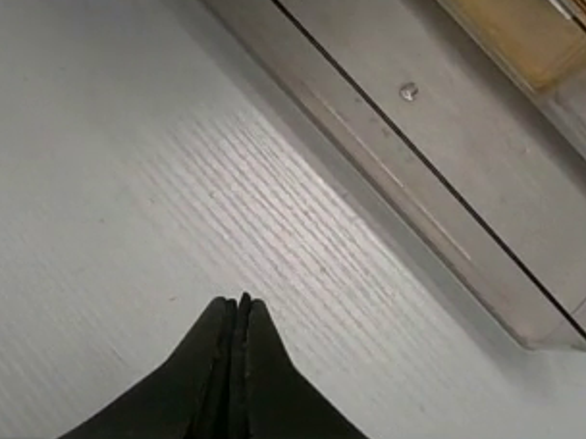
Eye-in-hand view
Q: Estimate depth: the point at (403, 164).
A: It's about 31.1 centimetres away.
Q: If I'm looking through this camera, how far away is the point at (54, 72)?
A: Its depth is about 29.9 centimetres.
Q: what depth is the point at (486, 270) at
A: About 30.8 centimetres.
Q: nearer the camera? the point at (209, 353) or the point at (64, 243)
A: The point at (209, 353) is in front.
Q: Give me the range from the camera to the point at (27, 384).
A: It's 28.0 centimetres away.
Q: If I'm looking through this camera, how far away is the point at (101, 222)?
A: I'd estimate 29.2 centimetres.
